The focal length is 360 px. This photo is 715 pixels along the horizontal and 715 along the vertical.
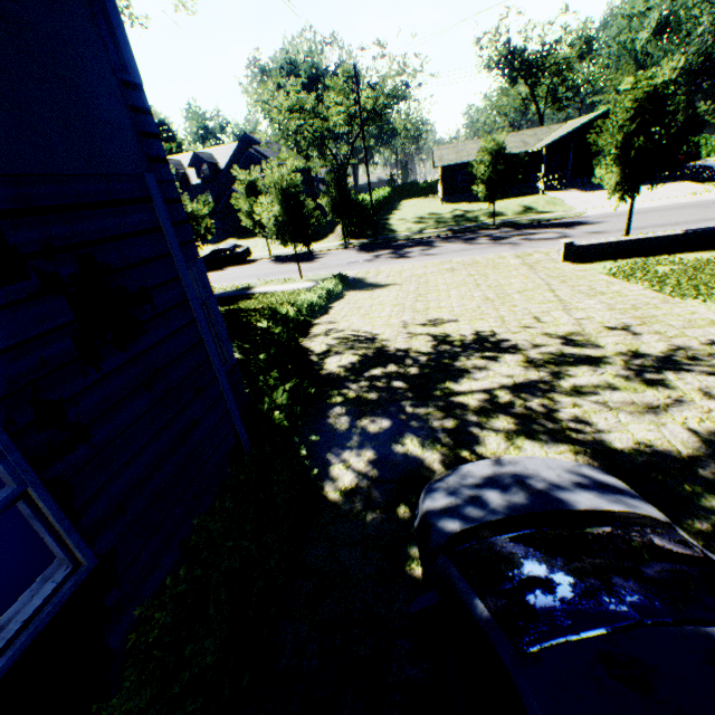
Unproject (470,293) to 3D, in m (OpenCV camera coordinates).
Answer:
(4.05, -2.30, 12.78)

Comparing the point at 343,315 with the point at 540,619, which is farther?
the point at 343,315

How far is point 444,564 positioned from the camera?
8.30 ft

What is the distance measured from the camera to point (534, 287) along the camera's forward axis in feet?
40.2

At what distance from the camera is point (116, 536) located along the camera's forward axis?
9.04ft

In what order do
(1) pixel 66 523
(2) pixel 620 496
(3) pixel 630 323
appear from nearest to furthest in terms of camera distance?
(1) pixel 66 523 → (2) pixel 620 496 → (3) pixel 630 323

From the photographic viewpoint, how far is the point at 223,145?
162 ft

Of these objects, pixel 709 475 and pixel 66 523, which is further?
pixel 709 475

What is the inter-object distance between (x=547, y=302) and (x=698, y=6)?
358 ft

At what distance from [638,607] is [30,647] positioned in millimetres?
3441

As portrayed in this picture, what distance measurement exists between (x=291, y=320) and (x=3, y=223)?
857 centimetres

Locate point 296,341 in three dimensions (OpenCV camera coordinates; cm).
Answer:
(-151, -40, 887)

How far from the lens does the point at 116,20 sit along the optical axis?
3.71 metres

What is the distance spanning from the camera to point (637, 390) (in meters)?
5.73

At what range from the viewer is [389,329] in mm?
9938

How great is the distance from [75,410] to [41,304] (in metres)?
0.74

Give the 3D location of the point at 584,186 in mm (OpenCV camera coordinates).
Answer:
(23351, -17614, 36719)

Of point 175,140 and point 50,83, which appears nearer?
point 50,83

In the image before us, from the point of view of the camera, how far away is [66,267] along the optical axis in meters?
2.51

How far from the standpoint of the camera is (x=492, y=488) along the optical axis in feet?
10.4

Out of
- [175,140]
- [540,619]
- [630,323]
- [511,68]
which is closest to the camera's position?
[540,619]

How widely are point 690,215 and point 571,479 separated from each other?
2697cm

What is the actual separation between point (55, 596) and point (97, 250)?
2.42m
